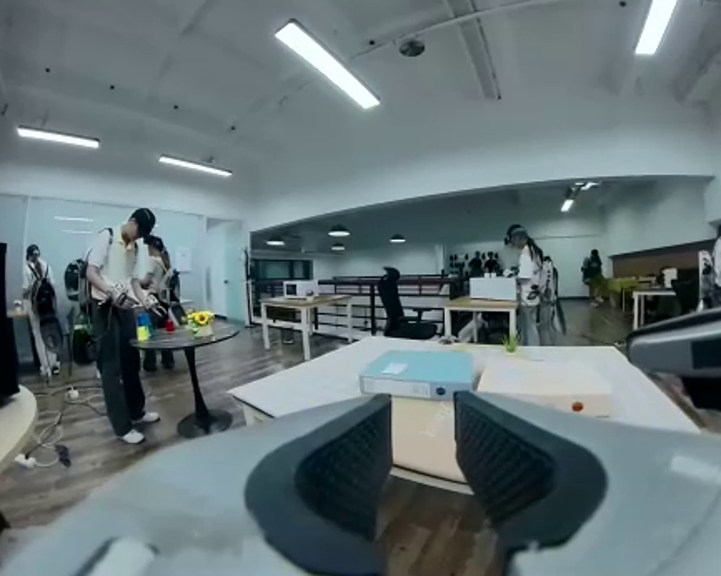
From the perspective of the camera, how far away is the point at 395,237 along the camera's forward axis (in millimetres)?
5371

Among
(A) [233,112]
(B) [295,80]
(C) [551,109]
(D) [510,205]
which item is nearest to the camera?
(C) [551,109]

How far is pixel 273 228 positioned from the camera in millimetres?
5206

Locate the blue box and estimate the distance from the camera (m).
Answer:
(420,373), 0.679 m

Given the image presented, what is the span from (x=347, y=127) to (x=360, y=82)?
2135mm

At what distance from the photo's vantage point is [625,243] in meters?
3.510

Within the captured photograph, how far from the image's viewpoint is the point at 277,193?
5.001 m

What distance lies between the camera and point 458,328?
10.859 ft

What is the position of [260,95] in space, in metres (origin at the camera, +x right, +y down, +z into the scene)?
(-1.583, -2.727, 3.074)

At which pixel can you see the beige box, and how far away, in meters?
[553,380], 0.487 meters

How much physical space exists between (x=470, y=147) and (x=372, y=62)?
5.237 feet

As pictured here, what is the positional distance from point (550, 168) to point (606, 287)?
427.1cm

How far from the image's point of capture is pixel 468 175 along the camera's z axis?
8.895 feet

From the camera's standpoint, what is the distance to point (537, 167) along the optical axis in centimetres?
219.6

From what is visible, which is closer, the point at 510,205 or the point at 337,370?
the point at 337,370

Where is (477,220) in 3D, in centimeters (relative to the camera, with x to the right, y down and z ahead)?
(243.9, -143.3, 479.5)

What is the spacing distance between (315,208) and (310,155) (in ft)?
3.451

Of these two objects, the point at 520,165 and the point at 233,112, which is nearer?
the point at 520,165

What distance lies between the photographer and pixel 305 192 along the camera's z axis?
447.4 cm
